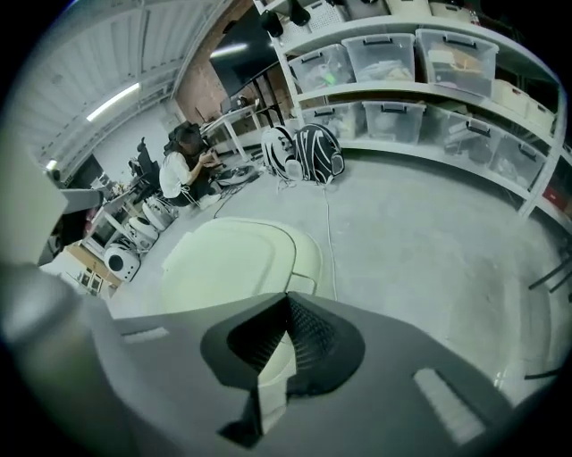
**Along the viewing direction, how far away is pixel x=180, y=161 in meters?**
Looks like 0.940 metres.

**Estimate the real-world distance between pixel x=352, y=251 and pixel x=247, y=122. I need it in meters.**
I get 2.746 metres.

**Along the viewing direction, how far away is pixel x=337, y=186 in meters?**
About 0.876 metres.

